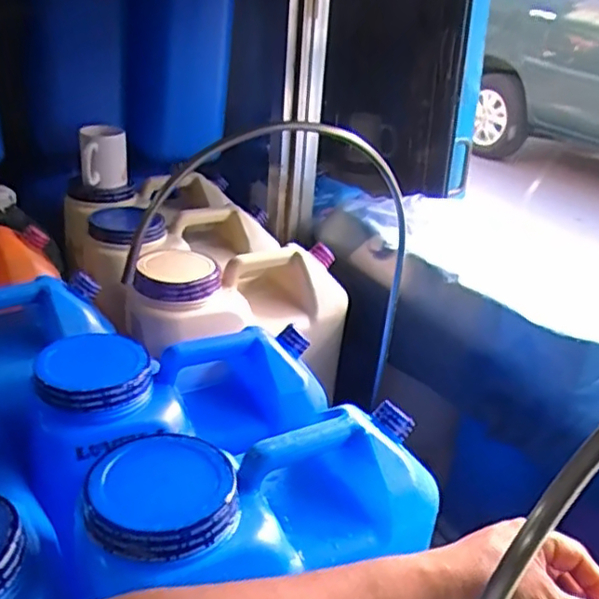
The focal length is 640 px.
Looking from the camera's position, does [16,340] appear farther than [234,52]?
No

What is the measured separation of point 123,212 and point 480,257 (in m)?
0.694

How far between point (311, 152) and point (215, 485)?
2.655ft

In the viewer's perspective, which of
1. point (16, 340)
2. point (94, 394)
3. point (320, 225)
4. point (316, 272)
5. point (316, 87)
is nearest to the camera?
point (94, 394)

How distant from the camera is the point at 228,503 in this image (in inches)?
20.20

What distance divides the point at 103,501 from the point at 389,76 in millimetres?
1262

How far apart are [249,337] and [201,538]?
0.322m

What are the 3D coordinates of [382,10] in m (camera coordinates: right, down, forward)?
(0.186, -0.644, 1.424)

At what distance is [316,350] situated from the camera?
1.023m

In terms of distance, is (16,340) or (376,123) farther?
(376,123)

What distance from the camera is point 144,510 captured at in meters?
0.504

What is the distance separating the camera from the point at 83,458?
65.7 centimetres

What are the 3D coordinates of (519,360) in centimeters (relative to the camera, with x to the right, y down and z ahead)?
(29.9, 8.3, 86.7)

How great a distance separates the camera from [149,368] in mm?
712

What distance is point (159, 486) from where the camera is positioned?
52.7 centimetres

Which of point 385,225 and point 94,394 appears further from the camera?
point 385,225

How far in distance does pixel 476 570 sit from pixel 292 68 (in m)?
0.899

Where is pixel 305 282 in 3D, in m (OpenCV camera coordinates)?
(0.010, -0.028, 1.033)

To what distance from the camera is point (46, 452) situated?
64.5 centimetres

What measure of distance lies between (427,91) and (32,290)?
0.984 metres

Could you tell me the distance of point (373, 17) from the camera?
1.428m

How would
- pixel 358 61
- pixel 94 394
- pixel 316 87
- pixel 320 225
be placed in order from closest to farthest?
1. pixel 94 394
2. pixel 316 87
3. pixel 320 225
4. pixel 358 61

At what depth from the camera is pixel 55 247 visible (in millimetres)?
1214
